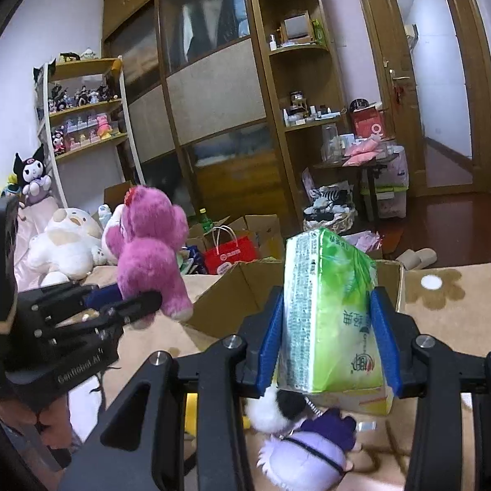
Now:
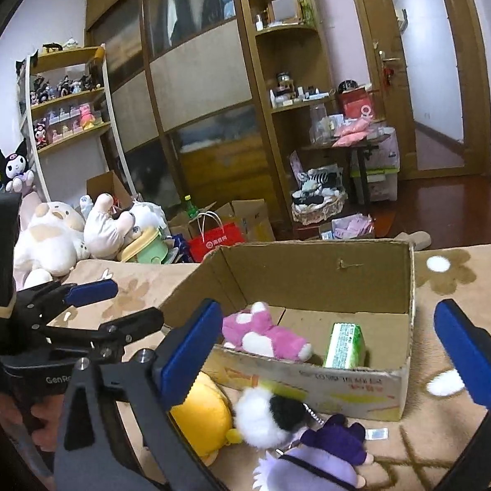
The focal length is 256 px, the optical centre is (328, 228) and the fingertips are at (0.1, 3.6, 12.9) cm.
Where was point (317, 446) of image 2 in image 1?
[314, 430]
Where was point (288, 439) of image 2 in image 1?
[289, 426]
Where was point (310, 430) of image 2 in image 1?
[309, 419]
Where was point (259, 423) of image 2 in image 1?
[266, 411]
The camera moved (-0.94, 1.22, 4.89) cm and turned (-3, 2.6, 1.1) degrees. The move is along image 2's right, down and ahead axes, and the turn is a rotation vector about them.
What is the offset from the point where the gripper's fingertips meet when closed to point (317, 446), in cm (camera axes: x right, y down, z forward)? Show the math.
In image 1: (314, 430)
Lens distortion: too large to triangulate
Depth by eye ≈ 14.9 cm
Right of the camera ≈ -0.9 cm
Down from the camera ≈ 17.5 cm
Offset = (right, down, depth) - fingertips = (-0.9, 17.5, 14.9) - (0.1, 3.6, 12.9) = (-1.0, 13.9, 2.0) cm
Between the fingers? no
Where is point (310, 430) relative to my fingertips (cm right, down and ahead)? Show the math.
In image 1: (309, 419)
Lens distortion: significant, but it mostly cancels in the depth
Without the rotation = (309, 419) rotated by (3, -2.6, -1.1) degrees = (302, 400)
Disparity in y = 400 - 430 = -30 px
Pixels from centre = 400 - 228 = 172 px
Depth = (focal length · move down - pixels from centre · move ahead) / disparity = (256 · 1.22 - 172 · 4.89) / (-30) = (312.32 - 841.08) / (-30) = -528.76 / (-30) = 17.6 cm
Right of the camera ≈ -1.6 cm
Down from the camera ≈ 18.1 cm
Offset = (right, down, depth) - fingertips = (-1.6, 18.1, 17.6) - (0.1, 3.6, 12.9) = (-1.7, 14.5, 4.7) cm
Between the fingers? no
